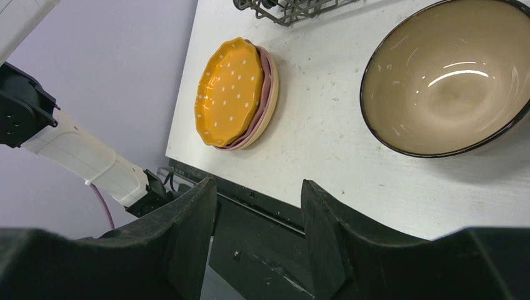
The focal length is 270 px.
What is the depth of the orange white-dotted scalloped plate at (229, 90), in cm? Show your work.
True size: about 18.9 cm
Opposite edges: (213, 145), (244, 40)
Apparent size = sqrt((244 - 213)^2 + (145 - 40)^2) = 109 px
Distance = focal length * true size / apparent size = 270 * 18.9 / 109 = 46.8 cm
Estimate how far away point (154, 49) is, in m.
0.794
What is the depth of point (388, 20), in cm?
32.5
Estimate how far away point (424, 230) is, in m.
0.258
